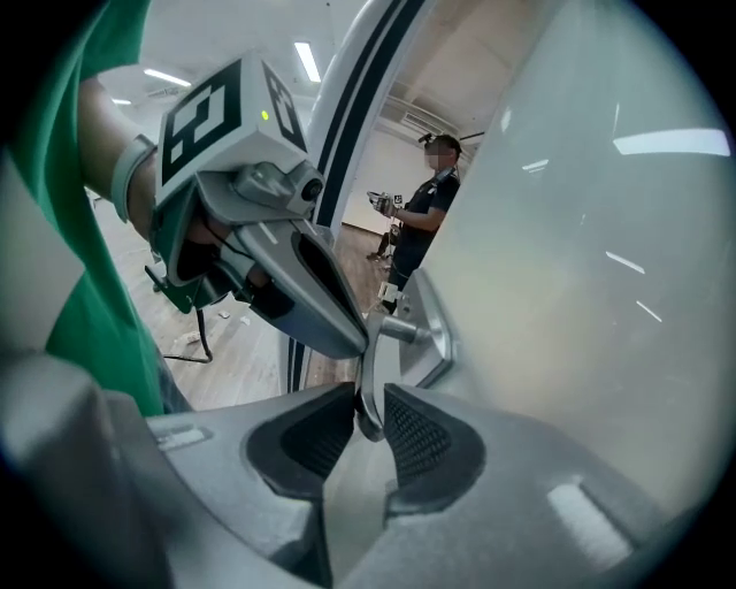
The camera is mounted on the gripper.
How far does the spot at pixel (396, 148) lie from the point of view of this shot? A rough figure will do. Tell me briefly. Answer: Its depth is about 3570 mm.
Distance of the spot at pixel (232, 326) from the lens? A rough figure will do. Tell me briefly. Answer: About 1139 mm.
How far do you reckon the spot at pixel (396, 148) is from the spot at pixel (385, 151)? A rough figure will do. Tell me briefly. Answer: Around 268 mm, point to point.
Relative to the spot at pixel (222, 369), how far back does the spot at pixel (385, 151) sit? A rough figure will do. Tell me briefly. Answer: 2752 mm farther.
